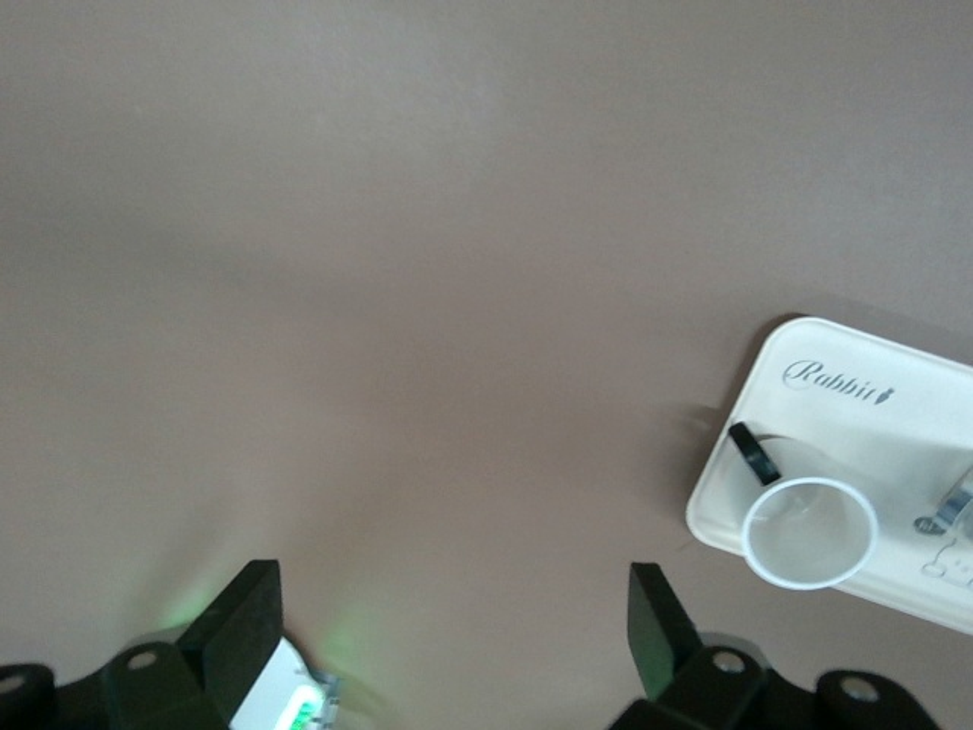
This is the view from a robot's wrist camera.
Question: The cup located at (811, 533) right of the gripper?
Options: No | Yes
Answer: Yes

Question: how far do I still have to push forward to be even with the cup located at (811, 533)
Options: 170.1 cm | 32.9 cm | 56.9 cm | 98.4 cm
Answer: 32.9 cm

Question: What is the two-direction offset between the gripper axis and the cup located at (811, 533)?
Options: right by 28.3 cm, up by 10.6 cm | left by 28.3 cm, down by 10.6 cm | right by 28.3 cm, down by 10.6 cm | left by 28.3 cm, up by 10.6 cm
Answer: right by 28.3 cm, down by 10.6 cm

